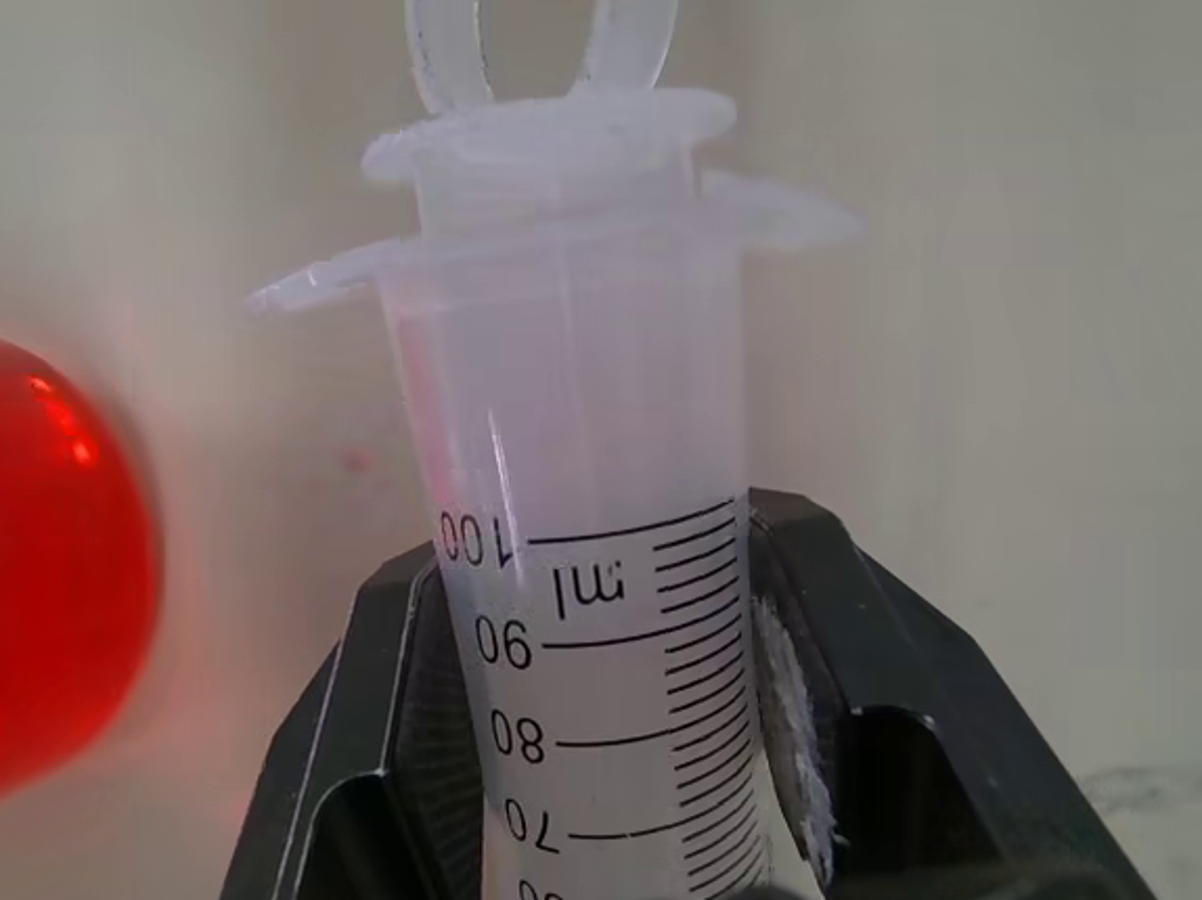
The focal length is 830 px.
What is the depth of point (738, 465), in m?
0.08
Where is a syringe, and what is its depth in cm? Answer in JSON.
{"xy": [564, 294], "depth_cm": 7.0}
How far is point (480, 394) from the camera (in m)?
0.07
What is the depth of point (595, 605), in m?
0.07
